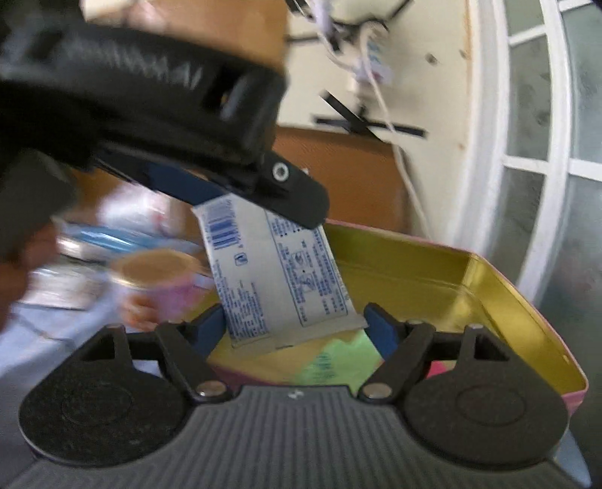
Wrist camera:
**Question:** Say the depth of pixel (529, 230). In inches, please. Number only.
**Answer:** 14.5

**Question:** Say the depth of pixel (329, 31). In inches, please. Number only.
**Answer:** 15.1

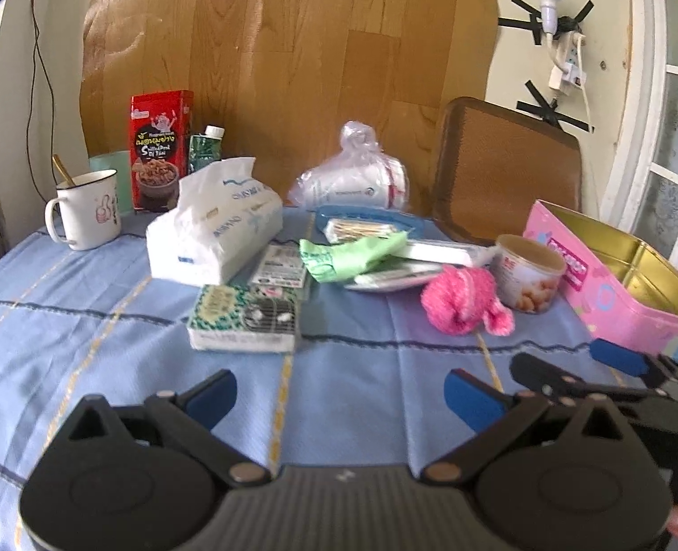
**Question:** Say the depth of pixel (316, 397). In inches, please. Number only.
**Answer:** 8.0

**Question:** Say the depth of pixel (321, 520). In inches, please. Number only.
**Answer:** 1.7

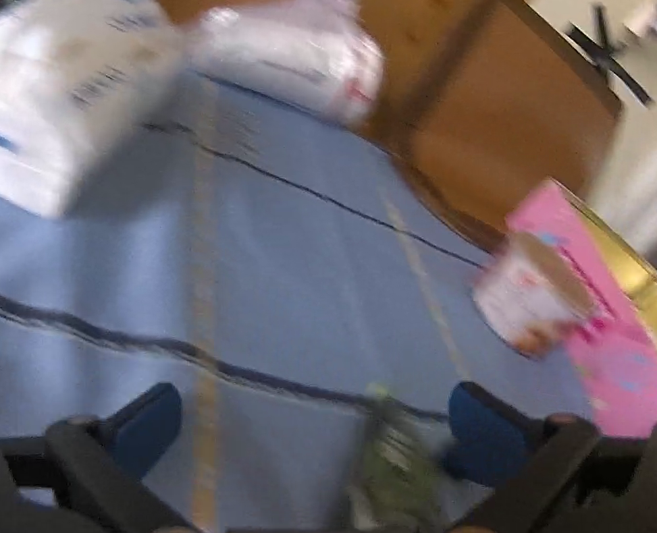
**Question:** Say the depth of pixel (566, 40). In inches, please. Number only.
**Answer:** 22.0

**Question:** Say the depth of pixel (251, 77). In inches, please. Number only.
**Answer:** 16.0

